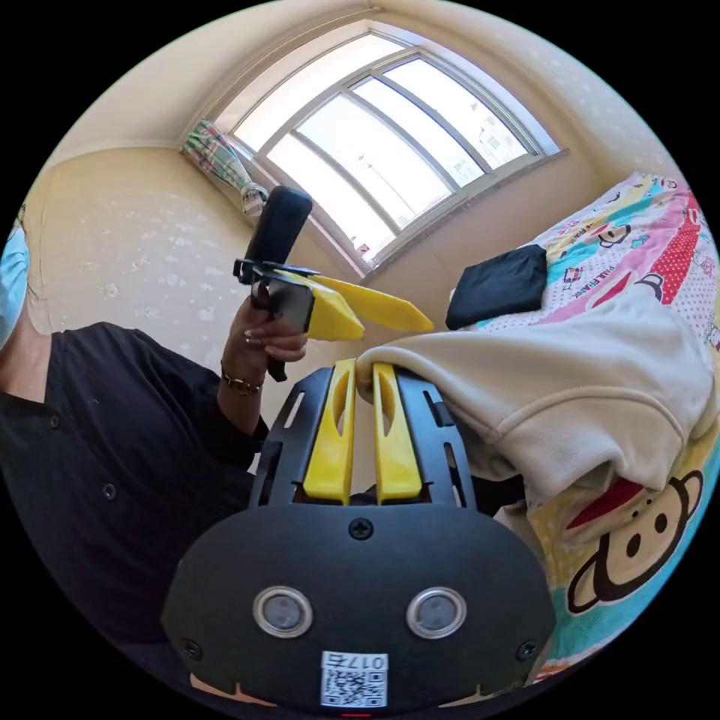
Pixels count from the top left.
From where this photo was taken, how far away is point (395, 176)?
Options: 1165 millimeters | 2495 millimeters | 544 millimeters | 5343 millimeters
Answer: 1165 millimeters
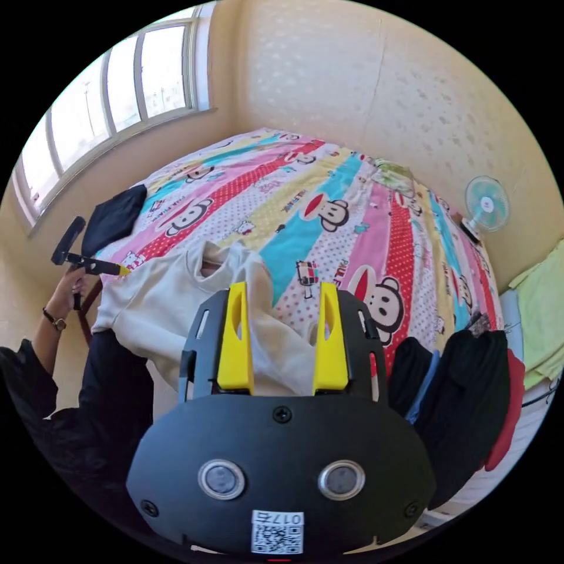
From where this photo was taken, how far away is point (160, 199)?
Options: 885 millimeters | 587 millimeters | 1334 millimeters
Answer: 587 millimeters
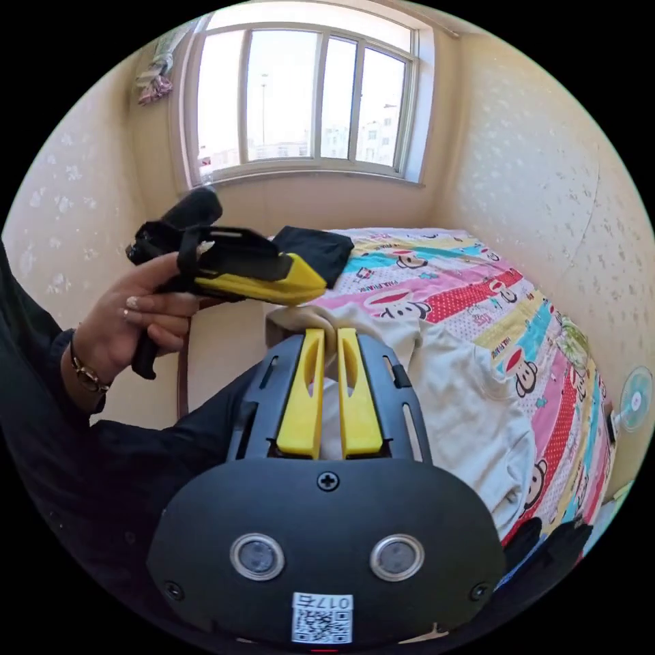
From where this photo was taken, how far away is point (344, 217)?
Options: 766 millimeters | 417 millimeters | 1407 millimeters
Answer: 1407 millimeters
